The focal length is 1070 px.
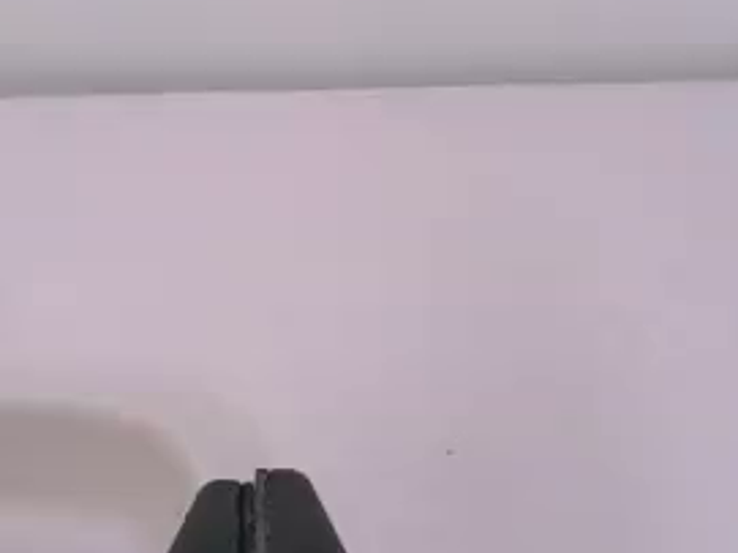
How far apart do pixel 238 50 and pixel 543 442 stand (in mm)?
298

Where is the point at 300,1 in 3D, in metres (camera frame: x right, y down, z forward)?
(-0.037, -0.149, 0.566)

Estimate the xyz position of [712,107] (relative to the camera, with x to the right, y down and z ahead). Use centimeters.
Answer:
(18.1, -9.1, 58.0)

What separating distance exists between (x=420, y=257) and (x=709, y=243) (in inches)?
4.99

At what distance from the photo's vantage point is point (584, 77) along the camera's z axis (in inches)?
24.16

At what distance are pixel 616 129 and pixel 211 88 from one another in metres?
0.219

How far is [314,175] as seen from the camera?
0.507 meters

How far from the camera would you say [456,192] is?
19.76 inches

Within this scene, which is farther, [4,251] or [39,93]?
[39,93]

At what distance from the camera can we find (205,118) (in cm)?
54.6

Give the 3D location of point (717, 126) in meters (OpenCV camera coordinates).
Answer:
(0.178, -0.078, 0.564)

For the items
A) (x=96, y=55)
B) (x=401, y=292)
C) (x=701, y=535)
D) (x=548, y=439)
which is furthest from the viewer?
(x=96, y=55)

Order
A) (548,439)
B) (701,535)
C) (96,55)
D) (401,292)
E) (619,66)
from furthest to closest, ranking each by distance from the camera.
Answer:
(619,66)
(96,55)
(401,292)
(548,439)
(701,535)

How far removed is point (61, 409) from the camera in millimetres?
329

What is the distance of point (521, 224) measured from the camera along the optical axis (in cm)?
48.4

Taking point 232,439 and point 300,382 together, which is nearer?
point 232,439

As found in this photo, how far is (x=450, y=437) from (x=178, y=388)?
0.321 ft

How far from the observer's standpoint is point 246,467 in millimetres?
362

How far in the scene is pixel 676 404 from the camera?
1.309 ft

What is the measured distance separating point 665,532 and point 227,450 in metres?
0.141

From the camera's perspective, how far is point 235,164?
0.513m

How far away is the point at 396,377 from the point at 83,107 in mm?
254

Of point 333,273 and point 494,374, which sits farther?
point 333,273
